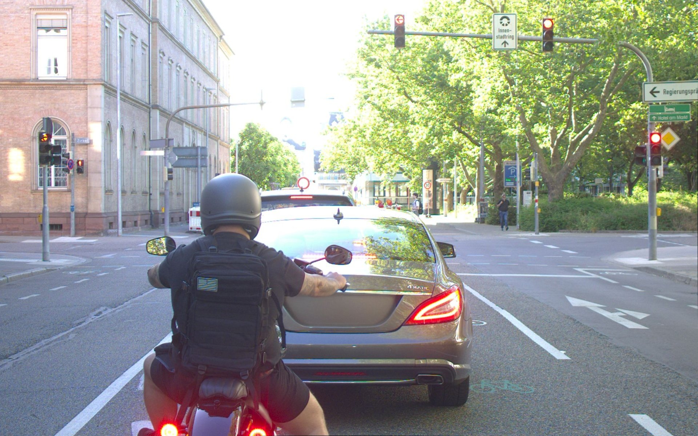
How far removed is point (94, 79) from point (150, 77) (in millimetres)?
9386

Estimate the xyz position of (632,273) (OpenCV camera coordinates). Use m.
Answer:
(6.06, 1.25, 26.40)

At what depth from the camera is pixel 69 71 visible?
54275 millimetres

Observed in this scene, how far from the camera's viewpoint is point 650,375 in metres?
10.9

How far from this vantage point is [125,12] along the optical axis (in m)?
51.5

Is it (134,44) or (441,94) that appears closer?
(134,44)

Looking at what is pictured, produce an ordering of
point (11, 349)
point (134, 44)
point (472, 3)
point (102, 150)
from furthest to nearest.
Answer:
point (472, 3)
point (134, 44)
point (102, 150)
point (11, 349)

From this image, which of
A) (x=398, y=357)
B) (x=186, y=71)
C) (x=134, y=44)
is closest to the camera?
(x=398, y=357)

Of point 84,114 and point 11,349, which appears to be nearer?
point 11,349

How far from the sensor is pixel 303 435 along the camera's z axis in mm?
5255

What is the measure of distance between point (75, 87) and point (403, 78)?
3004cm

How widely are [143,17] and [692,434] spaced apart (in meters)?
49.4

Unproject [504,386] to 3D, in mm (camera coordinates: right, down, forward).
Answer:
(1278, 1390, 10088)

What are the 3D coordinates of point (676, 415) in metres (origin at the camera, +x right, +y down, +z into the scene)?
(2.34, 1.42, 8.84)

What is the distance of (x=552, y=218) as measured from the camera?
55.5m

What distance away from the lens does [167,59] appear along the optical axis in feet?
199

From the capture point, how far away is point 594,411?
902 centimetres

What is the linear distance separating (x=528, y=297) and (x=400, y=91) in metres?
56.9

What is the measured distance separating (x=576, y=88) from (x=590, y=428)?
4780 centimetres

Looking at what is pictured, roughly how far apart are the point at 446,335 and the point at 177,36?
5808 cm

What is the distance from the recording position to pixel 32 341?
1364cm

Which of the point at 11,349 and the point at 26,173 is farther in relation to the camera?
the point at 26,173

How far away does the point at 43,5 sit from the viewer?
4824 cm
